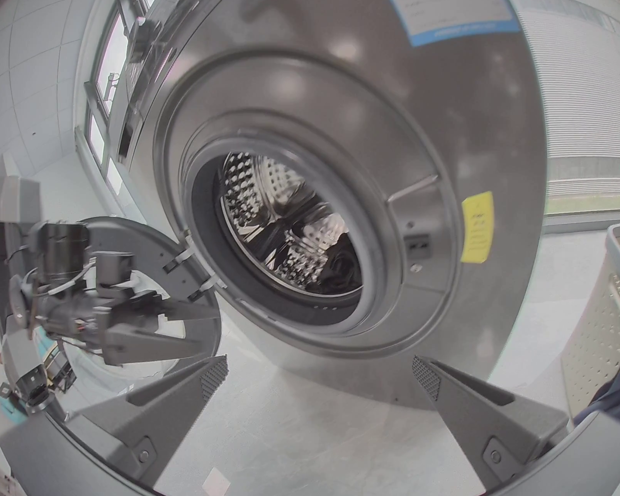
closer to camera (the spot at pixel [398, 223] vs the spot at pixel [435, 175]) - The spot at pixel [435, 175]
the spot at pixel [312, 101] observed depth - 12.5 centimeters
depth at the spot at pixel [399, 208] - 14.4 centimeters
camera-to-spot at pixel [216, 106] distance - 16.2 centimeters
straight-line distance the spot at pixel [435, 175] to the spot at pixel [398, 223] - 4.8 centimeters
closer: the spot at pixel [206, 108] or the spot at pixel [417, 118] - The spot at pixel [417, 118]
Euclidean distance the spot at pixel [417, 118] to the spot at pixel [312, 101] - 7.2 centimeters
